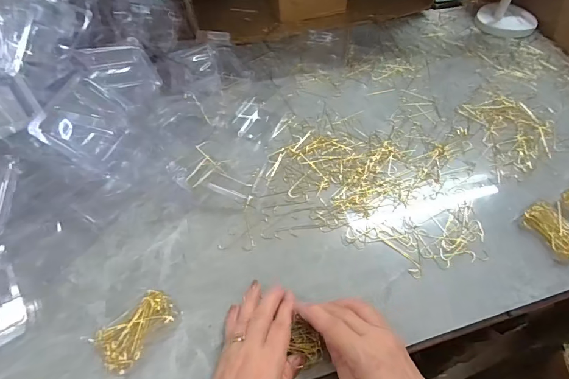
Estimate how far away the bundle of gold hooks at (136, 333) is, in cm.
34.7
